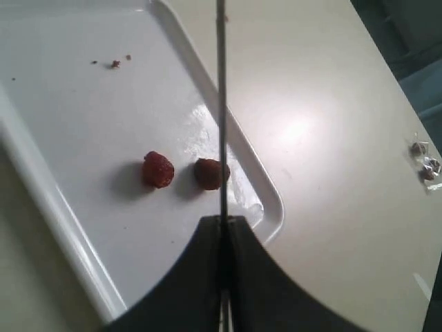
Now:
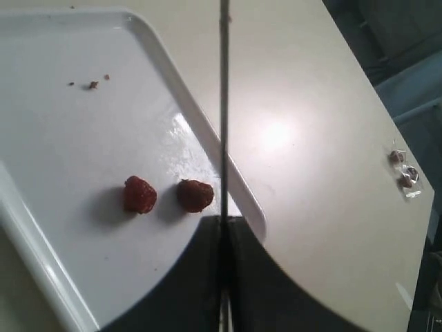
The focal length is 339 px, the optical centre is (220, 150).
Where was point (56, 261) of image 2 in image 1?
[78, 226]
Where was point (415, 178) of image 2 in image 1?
[437, 171]
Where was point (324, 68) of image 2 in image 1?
[345, 58]
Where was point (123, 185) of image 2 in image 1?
[142, 160]
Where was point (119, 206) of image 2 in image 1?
[138, 180]
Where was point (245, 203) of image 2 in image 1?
[261, 185]
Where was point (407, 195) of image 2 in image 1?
[428, 187]
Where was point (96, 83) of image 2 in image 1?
[118, 62]
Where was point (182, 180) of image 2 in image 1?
[199, 159]
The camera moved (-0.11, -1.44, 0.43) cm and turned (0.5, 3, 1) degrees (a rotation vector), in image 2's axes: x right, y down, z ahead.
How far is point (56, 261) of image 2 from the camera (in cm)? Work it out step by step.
In image 1: (78, 226)
Lens distortion: small
With the camera's turn undone = (78, 226) rotated by (-0.5, -3, -1) degrees = (58, 234)
Parallax in y = 234 - 261 = -27 px
Pixels from centre = 234 - 150 = 84 px
Depth = (focal length * move down - pixels from centre * move ahead) / parallax = (339 * (-1.44) - 84 * 0.43) / (-27) = (-488.16 - 36.12) / (-27) = -524.28 / (-27) = 19.4 cm
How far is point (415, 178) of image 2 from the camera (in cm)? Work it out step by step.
In image 1: (437, 171)
Lens distortion: small
With the camera's turn undone = (437, 171) rotated by (-0.5, -3, -1) degrees = (413, 170)
Parallax in y = 170 - 178 = -8 px, too small to triangulate
Depth ~ 64.4 cm
